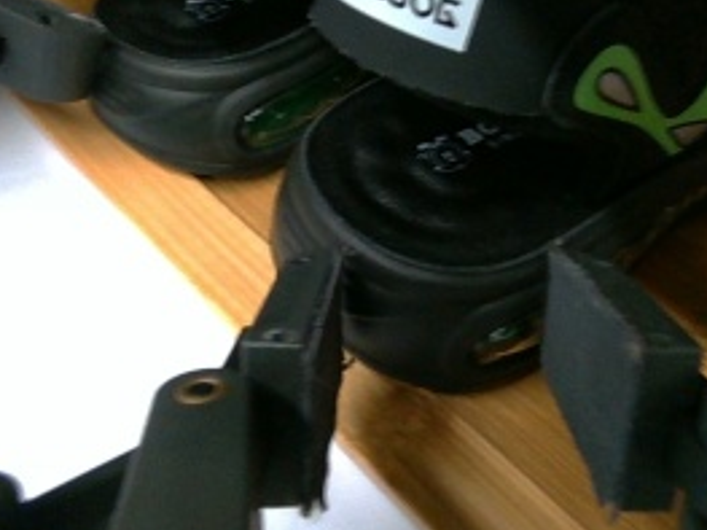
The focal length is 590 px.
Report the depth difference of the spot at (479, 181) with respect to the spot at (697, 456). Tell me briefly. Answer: 3.7 cm farther.
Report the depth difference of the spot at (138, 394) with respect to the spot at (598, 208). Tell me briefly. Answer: 4.5 cm farther.
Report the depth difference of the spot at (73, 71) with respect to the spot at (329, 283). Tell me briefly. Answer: 6.1 cm farther.
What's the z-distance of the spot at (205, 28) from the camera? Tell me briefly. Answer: Looks like 14.9 cm.
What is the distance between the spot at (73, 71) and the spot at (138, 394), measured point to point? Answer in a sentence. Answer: They're about 7.9 cm apart.
